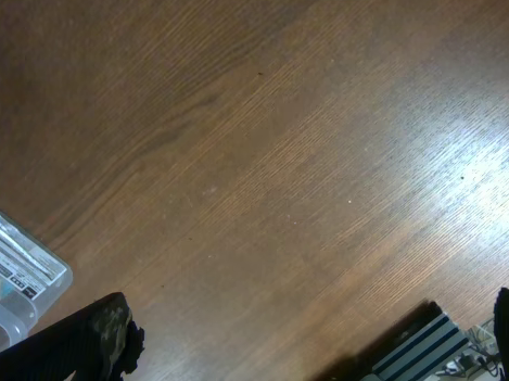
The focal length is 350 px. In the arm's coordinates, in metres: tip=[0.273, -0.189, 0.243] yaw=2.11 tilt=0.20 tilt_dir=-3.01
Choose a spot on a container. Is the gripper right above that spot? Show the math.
Container: at (14, 277)
Spot straight below the gripper: (280, 156)
Offset right in the picture ≈ -0.224 m
Offset up in the picture ≈ -0.091 m
Picture right, in the arm's axes = (cos(yaw), sin(yaw)) = (cos(2.11), sin(2.11)) = (-0.513, 0.858)
Picture up, in the arm's axes = (-sin(yaw), cos(yaw)) = (-0.858, -0.513)
Move = offset right × picture right + offset up × picture up = -0.224 × (-0.513, 0.858) + (-0.091) × (-0.858, -0.513) = (0.193, -0.146) m
Goal = tip + move = (0.273, -0.189) + (0.193, -0.146) = (0.466, -0.335) m
Length of the move = √(0.193² + (-0.146)²) = 0.242 m
Lined up (within 0.02 m)? 0.242 ≥ 0.02, so no
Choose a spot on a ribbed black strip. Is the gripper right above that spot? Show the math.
Ribbed black strip: at (397, 355)
Spot straight below the gripper: (280, 156)
Offset right in the picture ≈ 0.131 m
Offset up in the picture ≈ -0.224 m
Picture right, in the arm's axes = (cos(yaw), sin(yaw)) = (cos(2.11), sin(2.11)) = (-0.513, 0.858)
Picture up, in the arm's axes = (-sin(yaw), cos(yaw)) = (-0.858, -0.513)
Move = offset right × picture right + offset up × picture up = 0.131 × (-0.513, 0.858) + (-0.224) × (-0.858, -0.513) = (0.125, 0.227) m
Goal = tip + move = (0.273, -0.189) + (0.125, 0.227) = (0.398, 0.038) m
Length of the move = √(0.125² + 0.227²) = 0.259 m
Lined up (within 0.02 m)? 0.259 ≥ 0.02, so no
